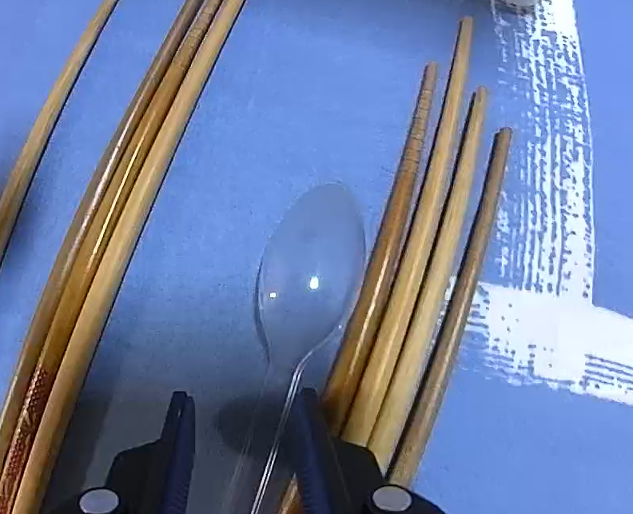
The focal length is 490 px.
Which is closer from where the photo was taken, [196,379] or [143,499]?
[143,499]

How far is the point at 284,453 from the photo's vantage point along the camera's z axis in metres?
0.13

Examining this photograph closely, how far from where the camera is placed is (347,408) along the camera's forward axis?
13.0cm

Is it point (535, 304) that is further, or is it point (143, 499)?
point (535, 304)

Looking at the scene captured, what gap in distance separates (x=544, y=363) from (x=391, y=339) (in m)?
0.05

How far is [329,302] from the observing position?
138 mm

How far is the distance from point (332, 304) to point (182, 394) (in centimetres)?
4.8

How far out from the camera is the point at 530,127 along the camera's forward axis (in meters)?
0.15

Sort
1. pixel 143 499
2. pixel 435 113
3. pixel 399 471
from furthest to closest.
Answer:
pixel 435 113, pixel 399 471, pixel 143 499

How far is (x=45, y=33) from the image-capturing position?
14.9cm

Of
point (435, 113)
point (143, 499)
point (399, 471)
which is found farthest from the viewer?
point (435, 113)

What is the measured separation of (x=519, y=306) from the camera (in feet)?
0.47

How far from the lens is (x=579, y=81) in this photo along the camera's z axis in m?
0.16

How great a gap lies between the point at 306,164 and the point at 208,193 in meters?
0.03

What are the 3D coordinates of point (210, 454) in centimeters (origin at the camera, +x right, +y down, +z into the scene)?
(-2.9, 5.5, 12.8)

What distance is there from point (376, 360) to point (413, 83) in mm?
89

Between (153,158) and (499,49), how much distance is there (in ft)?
0.41

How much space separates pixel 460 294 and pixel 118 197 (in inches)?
4.05

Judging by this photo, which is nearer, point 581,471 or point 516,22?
point 581,471

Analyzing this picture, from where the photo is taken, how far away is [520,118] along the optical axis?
0.15 meters

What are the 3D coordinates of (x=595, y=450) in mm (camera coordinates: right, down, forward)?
(95, 61, 135)

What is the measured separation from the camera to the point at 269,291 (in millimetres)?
137

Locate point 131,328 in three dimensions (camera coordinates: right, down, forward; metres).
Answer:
(-0.053, 0.020, 0.133)
